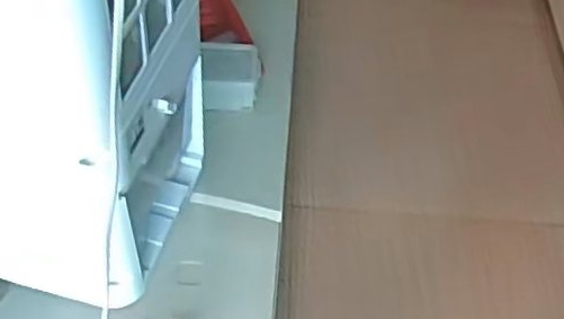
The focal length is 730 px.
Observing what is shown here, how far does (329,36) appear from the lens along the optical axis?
5.023 feet

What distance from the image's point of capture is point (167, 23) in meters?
0.678

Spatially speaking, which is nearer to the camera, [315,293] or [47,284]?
[47,284]

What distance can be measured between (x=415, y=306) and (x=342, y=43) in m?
0.559

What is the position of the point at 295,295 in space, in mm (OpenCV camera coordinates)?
(26, 265, 1419)

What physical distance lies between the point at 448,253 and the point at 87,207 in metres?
0.901

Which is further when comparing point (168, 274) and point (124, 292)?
point (168, 274)

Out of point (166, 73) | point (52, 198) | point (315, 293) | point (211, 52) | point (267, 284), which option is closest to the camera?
point (166, 73)

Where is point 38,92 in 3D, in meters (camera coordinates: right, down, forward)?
(-0.237, -0.065, 0.702)

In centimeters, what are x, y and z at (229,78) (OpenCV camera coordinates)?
(-8.8, -13.3, 120.6)

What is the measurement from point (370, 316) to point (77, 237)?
0.823 metres

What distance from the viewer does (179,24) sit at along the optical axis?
693 millimetres

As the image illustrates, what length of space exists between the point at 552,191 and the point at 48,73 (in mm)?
1134

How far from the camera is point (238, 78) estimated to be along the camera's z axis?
121.2 cm

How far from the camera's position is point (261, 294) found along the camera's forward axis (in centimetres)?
106.3

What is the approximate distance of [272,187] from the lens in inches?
45.17

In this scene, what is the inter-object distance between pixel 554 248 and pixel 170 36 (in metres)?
1.080

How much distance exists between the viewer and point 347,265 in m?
1.437

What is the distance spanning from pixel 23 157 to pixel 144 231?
0.168 metres

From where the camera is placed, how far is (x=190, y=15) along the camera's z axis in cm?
71.5

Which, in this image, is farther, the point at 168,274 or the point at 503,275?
the point at 503,275

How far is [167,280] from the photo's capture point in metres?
1.118

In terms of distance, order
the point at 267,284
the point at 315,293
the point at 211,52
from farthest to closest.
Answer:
the point at 315,293
the point at 211,52
the point at 267,284
